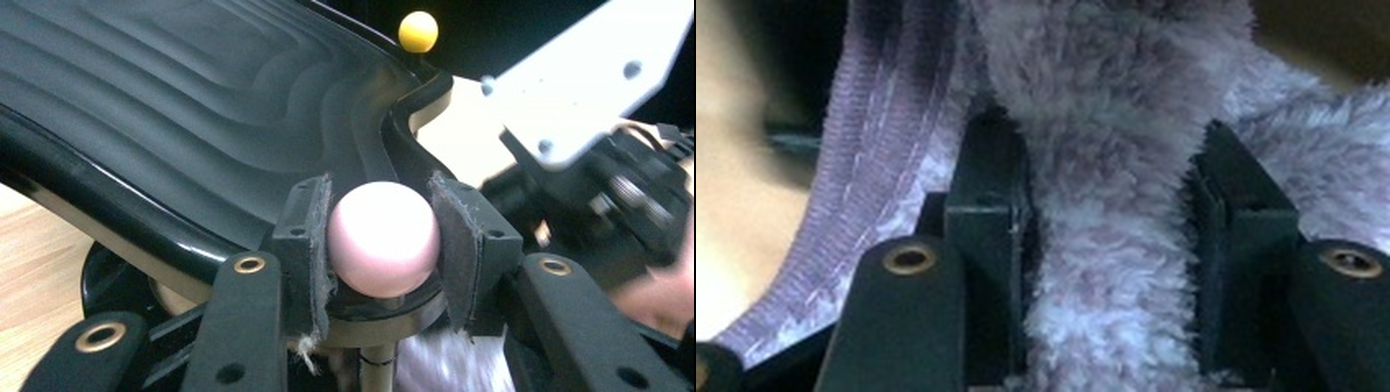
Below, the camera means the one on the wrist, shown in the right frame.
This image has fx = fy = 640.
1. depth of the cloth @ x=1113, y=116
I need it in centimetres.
roughly 8.9 centimetres
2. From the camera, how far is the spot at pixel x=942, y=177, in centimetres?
roughly 10.3 centimetres
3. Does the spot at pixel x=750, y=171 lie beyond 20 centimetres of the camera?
no
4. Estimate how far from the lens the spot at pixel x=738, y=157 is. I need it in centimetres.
roughly 13.4 centimetres
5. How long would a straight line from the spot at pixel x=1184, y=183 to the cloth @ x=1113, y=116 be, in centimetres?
roughly 1.3 centimetres
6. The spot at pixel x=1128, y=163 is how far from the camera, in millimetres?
roughly 88 millimetres
